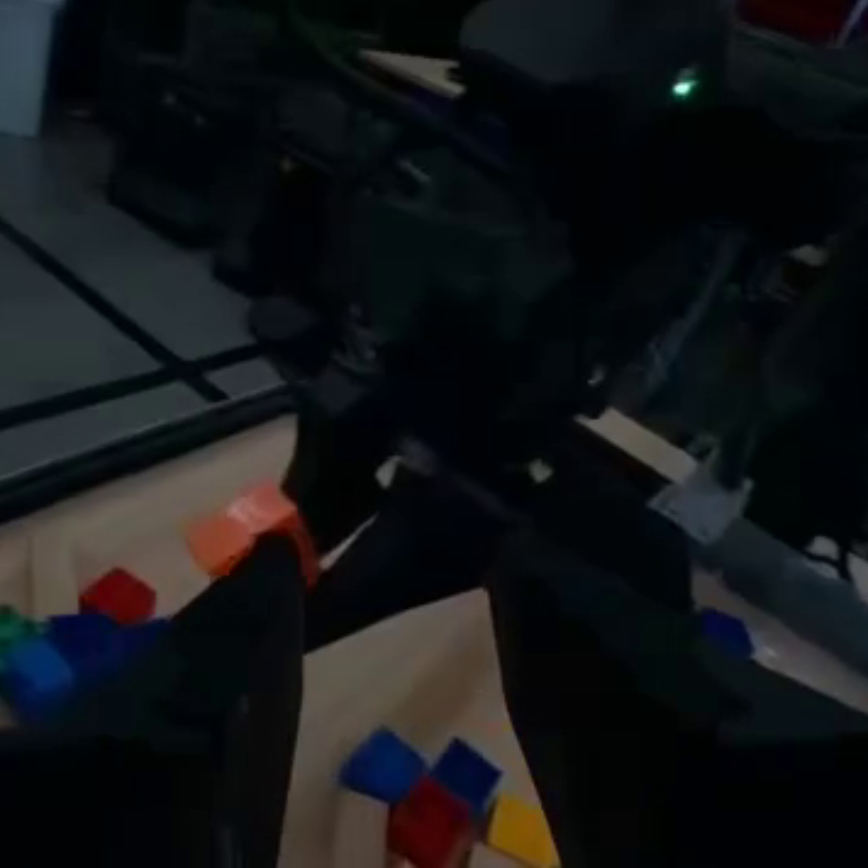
**In the camera image, which side of the yellow brick near (518, 827) is the hand on: right or left?**
left

**Getting the square blue brick near (384, 769) to the yellow brick near (518, 827) means moving it which way on screen, right or left?**
right

**Avoiding the square blue brick near (384, 769): gripper up or down in frame?**
up

**Would the fingertips end up beyond the yellow brick near (518, 827) if the gripper moved forward exactly 40 cm? Yes or no?**
yes

